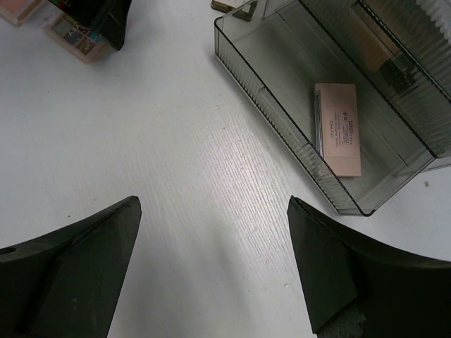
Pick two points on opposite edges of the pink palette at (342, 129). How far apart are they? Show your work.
Physical span ≈ 4.6 cm
Opposite edges: (316, 130), (358, 129)
Apparent span = √((358 - 316)² + (130 - 129)²) = 42 px
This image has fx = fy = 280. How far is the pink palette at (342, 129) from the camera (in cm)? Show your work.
Distance = focal length × physical span / apparent span = 280 × 4.6 / 42 = 30.7 cm
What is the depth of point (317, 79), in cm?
32.7
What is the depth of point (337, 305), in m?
0.086
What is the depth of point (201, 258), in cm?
28.6
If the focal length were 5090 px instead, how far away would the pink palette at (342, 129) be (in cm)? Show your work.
Distance = focal length × physical span / apparent span = 5090 × 4.6 / 42 = 557.5 cm
